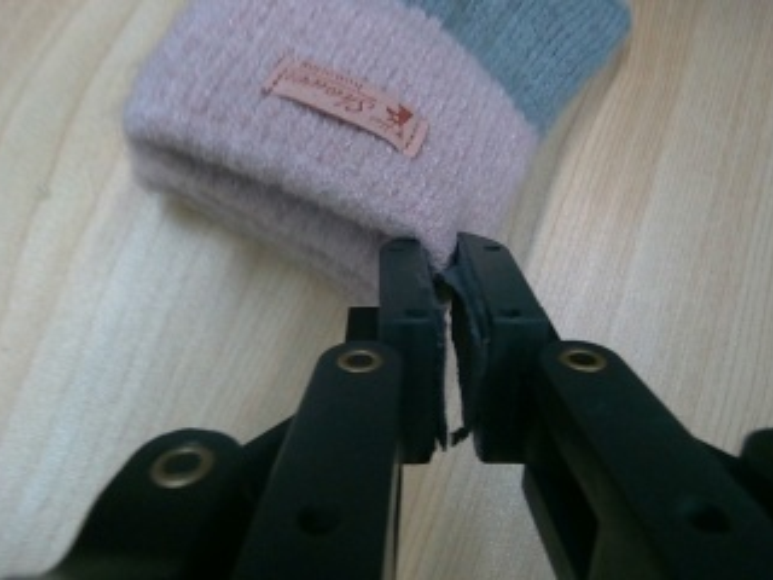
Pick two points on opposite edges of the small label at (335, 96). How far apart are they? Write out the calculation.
True size ≈ 3.3 cm
Edges: (276, 70), (424, 136)
Apparent size = √((424 - 276)² + (136 - 70)²) = 162 px
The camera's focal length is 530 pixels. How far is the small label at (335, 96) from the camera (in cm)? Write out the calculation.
Depth = focal length · true size / apparent size = 530 · 3.3 / 162 = 10.8 cm
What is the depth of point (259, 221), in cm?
12.0
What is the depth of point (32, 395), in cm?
12.3
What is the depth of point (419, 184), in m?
0.10
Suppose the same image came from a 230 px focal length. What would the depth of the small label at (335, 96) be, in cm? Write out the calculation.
Depth = focal length · true size / apparent size = 230 · 3.3 / 162 = 4.7 cm
